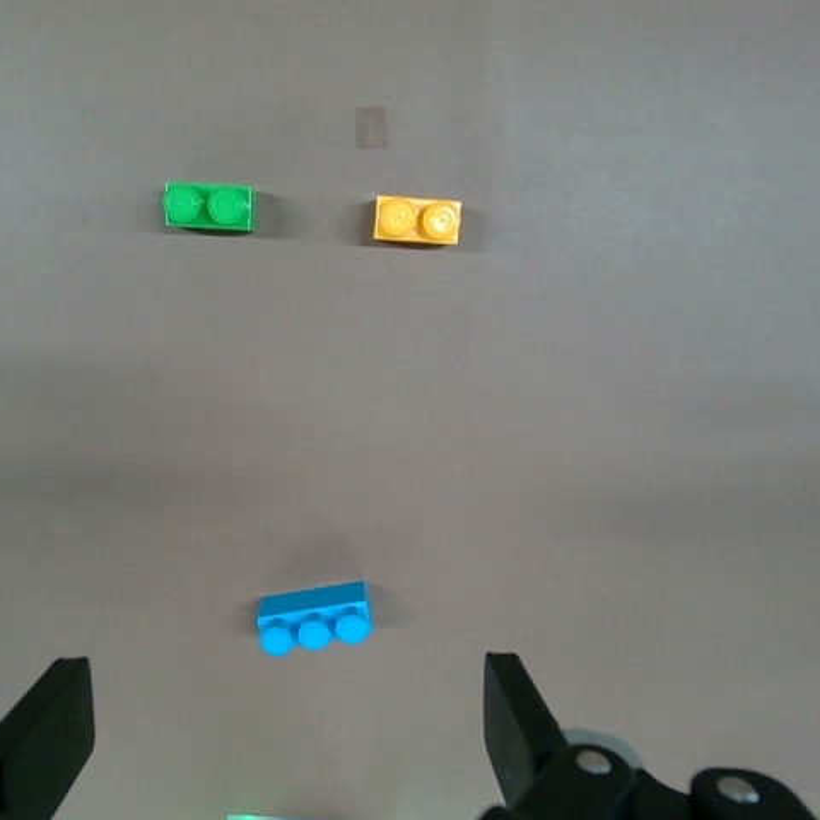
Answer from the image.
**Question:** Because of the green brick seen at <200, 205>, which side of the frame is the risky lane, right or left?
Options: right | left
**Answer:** left

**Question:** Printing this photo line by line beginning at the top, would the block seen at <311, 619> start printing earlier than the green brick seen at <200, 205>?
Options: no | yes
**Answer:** no

